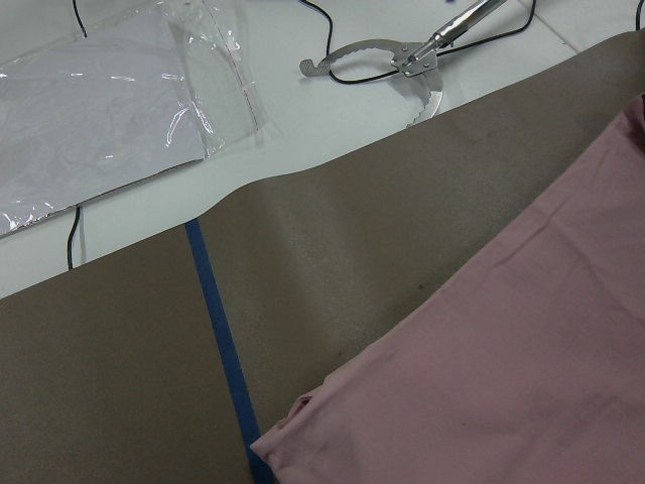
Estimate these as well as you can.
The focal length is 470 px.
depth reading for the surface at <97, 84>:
59.0 cm
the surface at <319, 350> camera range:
27.0 cm
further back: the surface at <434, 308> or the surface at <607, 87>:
the surface at <607, 87>
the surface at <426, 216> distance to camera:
30.2 cm
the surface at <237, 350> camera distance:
27.9 cm
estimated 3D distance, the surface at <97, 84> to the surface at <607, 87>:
55.8 cm
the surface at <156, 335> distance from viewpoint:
29.3 cm
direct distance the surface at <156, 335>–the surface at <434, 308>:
17.1 cm
